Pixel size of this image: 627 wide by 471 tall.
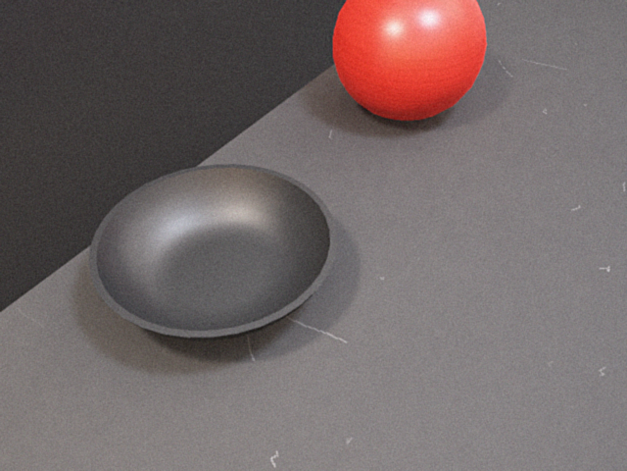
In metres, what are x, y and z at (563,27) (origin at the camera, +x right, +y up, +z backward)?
(0.180, 0.149, -0.454)

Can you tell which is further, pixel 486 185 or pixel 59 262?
pixel 59 262

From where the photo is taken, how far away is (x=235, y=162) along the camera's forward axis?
34.1 cm

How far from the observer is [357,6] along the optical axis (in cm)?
32.8

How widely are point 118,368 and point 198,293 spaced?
0.145ft

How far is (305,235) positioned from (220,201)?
0.155ft

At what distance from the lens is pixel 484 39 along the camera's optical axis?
33.7 cm

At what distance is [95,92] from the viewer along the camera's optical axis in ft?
1.46

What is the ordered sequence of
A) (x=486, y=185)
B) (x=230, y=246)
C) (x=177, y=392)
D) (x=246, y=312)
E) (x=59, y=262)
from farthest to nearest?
(x=59, y=262), (x=486, y=185), (x=230, y=246), (x=246, y=312), (x=177, y=392)

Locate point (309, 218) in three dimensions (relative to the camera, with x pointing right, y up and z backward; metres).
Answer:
(-0.002, 0.008, -0.282)

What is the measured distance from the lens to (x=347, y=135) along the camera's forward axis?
35.8cm

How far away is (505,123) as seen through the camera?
366 mm

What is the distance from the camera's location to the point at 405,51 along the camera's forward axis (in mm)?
315

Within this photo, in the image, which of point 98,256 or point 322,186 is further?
point 322,186

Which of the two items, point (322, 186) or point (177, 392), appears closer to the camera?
point (177, 392)

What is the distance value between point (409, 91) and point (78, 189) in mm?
268

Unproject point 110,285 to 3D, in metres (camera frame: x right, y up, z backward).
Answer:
(-0.081, -0.020, -0.251)

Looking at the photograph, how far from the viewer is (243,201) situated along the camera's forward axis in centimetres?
29.9

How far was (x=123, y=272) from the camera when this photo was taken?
266 millimetres

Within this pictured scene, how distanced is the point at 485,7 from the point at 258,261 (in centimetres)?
31.2

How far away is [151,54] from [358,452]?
1.177 feet

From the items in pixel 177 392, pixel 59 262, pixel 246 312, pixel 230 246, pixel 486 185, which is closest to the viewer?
pixel 177 392
